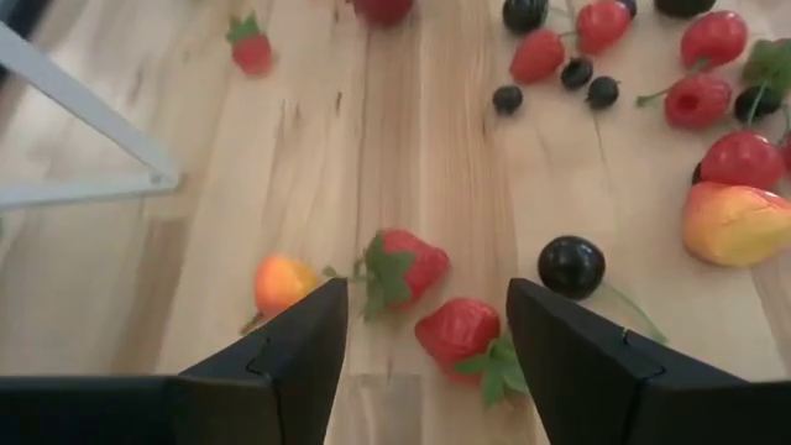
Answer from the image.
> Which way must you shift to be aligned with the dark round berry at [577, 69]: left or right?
Right
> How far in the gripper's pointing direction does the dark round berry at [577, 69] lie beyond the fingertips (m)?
0.118 metres
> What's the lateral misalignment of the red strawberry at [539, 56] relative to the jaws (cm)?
Right: 6.1 centimetres
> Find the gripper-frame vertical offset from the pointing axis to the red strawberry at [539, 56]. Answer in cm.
Up: 6.8 centimetres
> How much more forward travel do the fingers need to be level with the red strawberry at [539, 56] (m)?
0.122 metres
